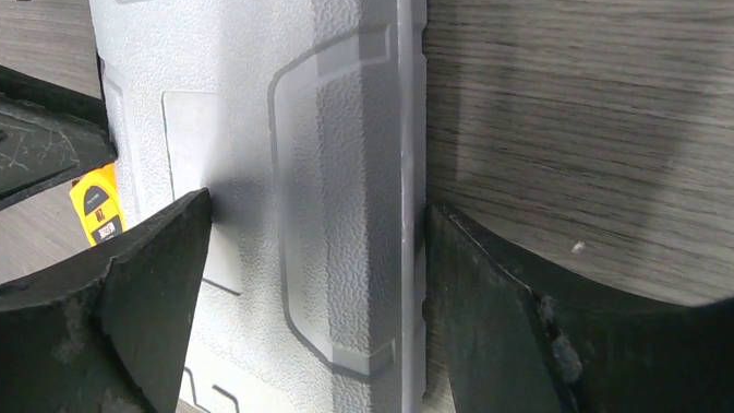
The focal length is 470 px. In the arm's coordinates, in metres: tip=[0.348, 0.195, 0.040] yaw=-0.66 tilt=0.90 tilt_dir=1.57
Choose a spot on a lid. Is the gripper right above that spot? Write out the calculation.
Lid: pixel (276, 52)
Where the gripper would land: (316, 205)
Offset right in the image ≈ 0.005 m (measured in the arm's xy plane; from this camera angle, the point appears left of the landing spot)
Offset up in the image ≈ 0.047 m
Image right, in the arm's axes = (cos(yaw), sin(yaw)) = (cos(-0.66), sin(-0.66)) = (0.790, -0.613)
Image up, in the arm's axes = (-sin(yaw), cos(yaw)) = (0.613, 0.790)
Move = offset right · image right + offset up · image up = 0.005 · (0.790, -0.613) + 0.047 · (0.613, 0.790) = (0.033, 0.034) m
New position = tip + move = (0.348, 0.195) + (0.033, 0.034) = (0.381, 0.229) m
Distance to move = √(0.033² + 0.034²) = 0.047 m
Lined up (within 0.02 m)? 0.047 ≥ 0.02, so no
